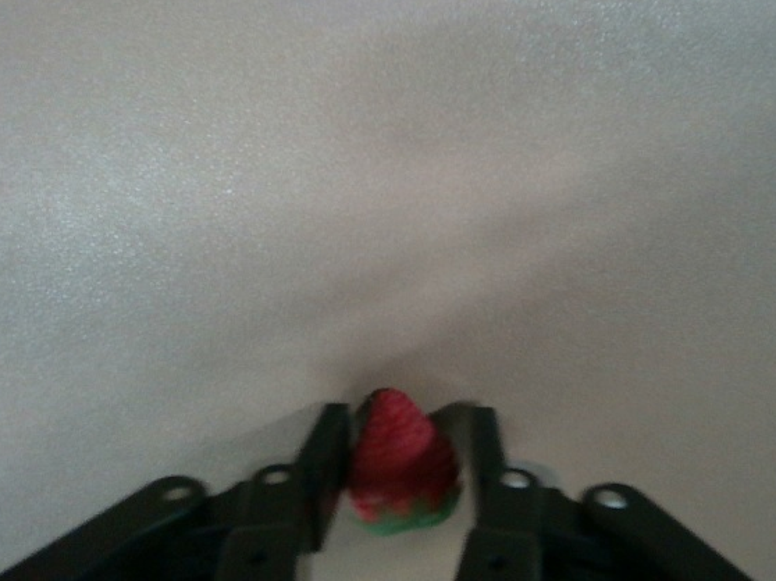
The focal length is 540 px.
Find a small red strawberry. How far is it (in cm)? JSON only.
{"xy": [405, 469], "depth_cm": 14.1}
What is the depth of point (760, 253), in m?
0.155
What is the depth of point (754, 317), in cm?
15.9
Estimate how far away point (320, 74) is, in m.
0.138
